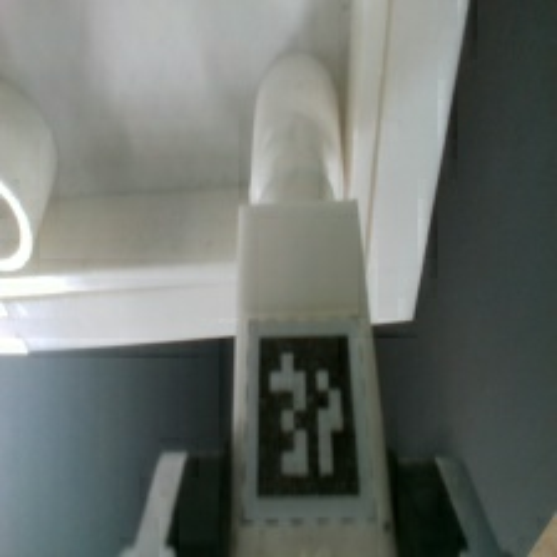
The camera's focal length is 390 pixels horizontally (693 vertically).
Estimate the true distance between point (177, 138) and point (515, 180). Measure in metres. Roughly 0.144 m.
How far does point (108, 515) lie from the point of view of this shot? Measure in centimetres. Roughly 33.0 cm.
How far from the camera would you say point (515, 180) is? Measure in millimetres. Roughly 172 mm.
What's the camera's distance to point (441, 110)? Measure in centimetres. Roughly 12.1 cm.
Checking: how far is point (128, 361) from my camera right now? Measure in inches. Roughly 9.1 in.
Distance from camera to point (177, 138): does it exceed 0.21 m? No.
